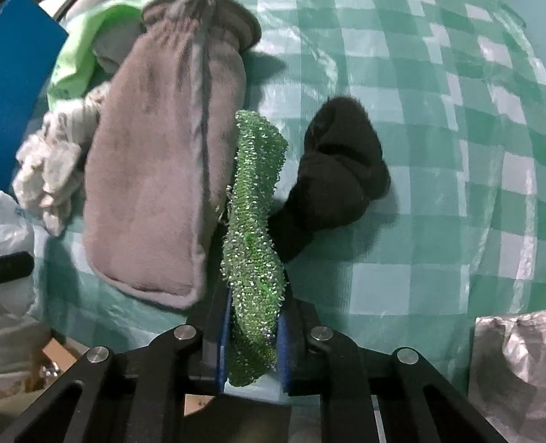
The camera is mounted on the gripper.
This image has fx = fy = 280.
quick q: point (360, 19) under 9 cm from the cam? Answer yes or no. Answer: no
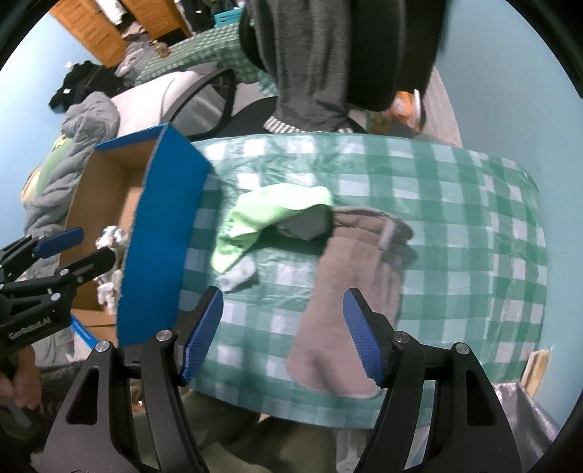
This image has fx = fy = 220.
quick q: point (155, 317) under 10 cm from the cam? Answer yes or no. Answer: no
